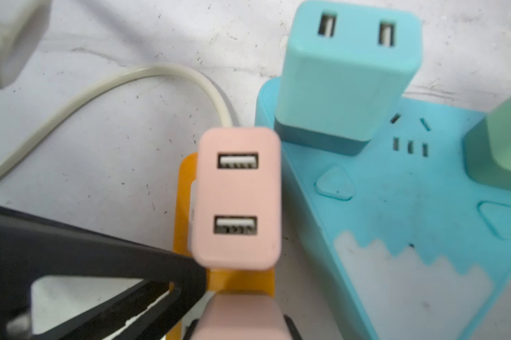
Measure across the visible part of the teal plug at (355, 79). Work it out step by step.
Physical span ≈ 3.8 cm
Edges: (283, 67), (405, 88)
Span in pixels = √((405 - 283)² + (88 - 67)²) = 124 px
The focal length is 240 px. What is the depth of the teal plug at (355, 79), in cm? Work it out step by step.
Distance from the camera = focal length × physical span / span in pixels = 240 × 3.8 / 124 = 7.4 cm
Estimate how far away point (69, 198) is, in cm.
15.7
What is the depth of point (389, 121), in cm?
11.4
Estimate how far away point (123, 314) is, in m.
0.107
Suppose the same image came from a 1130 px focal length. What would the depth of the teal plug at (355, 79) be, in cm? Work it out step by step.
Distance from the camera = focal length × physical span / span in pixels = 1130 × 3.8 / 124 = 34.6 cm
